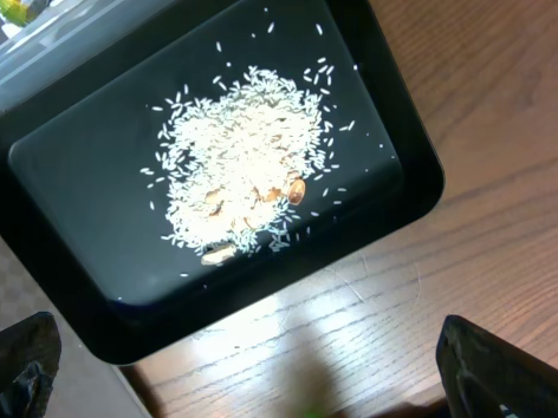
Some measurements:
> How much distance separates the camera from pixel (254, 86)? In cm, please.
26.0 cm
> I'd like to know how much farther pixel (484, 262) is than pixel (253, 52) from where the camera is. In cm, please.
6.1 cm
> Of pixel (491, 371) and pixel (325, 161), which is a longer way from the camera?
Pixel (325, 161)
